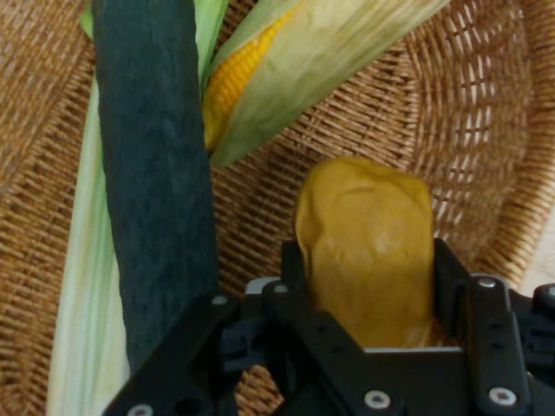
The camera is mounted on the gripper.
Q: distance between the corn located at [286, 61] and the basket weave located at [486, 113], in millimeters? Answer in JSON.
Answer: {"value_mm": 98}
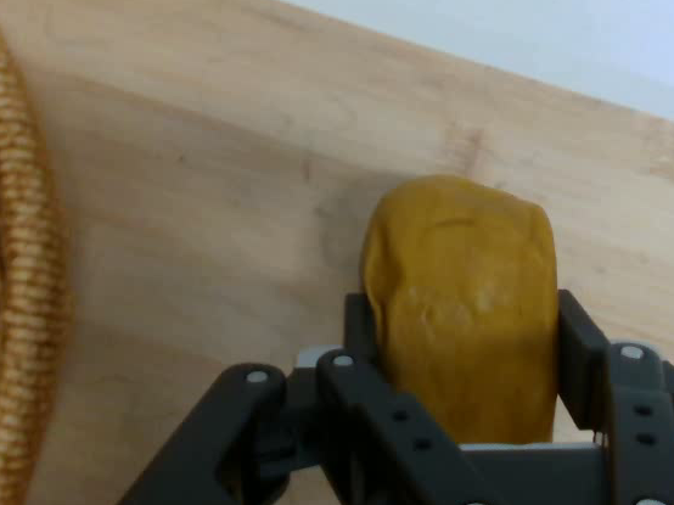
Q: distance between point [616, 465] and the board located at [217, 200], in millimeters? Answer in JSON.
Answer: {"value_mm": 165}
